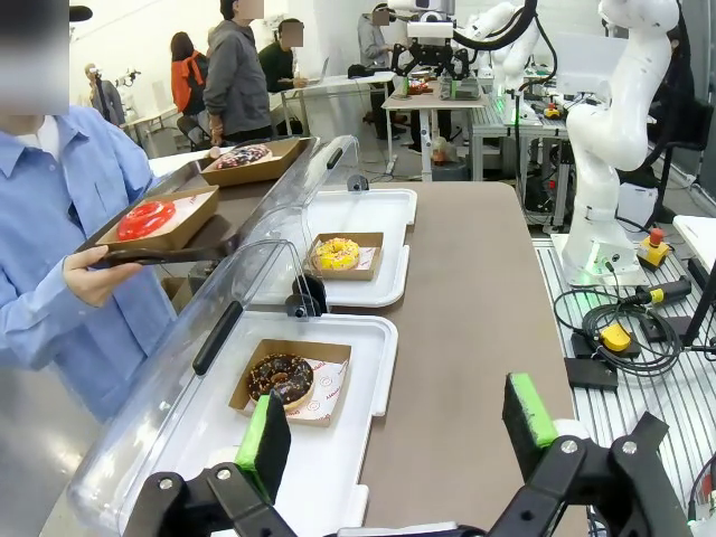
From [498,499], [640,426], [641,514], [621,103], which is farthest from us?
[621,103]

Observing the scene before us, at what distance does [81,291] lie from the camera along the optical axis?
40.8 cm

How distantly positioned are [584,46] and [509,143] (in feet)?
3.436

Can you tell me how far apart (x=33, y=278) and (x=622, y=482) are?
26.05 inches

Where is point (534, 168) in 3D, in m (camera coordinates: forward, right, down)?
(2.756, 1.320, -0.783)

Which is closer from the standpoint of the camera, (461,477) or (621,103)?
(461,477)

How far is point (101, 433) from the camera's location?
324mm

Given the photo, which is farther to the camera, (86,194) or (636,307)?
(636,307)

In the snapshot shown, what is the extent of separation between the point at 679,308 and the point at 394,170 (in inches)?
141.45

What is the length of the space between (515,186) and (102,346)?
259.6 centimetres

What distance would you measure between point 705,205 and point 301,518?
12.679ft

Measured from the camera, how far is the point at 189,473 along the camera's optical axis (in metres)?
0.440

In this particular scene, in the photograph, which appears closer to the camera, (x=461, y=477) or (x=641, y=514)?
(x=641, y=514)

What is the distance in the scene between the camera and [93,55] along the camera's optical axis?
3682mm

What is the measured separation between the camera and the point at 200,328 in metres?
0.394

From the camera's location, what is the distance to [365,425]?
0.475 m

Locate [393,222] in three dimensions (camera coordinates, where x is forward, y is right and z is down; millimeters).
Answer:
(910, 82, -116)

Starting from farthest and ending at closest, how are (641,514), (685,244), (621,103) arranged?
1. (685,244)
2. (621,103)
3. (641,514)

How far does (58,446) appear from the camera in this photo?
143.0cm

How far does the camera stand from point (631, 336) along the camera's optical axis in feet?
2.274

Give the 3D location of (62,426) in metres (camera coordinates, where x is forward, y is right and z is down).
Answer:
(1.536, -1.470, 0.765)

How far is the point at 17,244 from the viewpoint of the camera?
0.431 metres

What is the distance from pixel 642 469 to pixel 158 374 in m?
0.391
